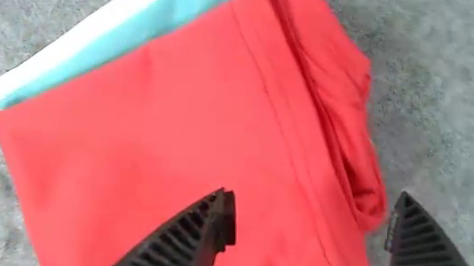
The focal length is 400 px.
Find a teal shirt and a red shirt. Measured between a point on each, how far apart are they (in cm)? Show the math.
Teal shirt: at (152, 15), depth ≈ 21.3 cm
Red shirt: at (169, 171), depth ≈ 20.3 cm
Gap in the image plane ≈ 8.3 cm
Depth gap = 21.3 - 20.3 = 1.0 cm
Straight-line distance = √(gap in the image plane² + depth gap²) = √(8.3² + 1.0²) = 8.4 cm
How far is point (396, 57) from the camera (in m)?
0.229
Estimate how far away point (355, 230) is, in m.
0.185
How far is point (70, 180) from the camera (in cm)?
20.8
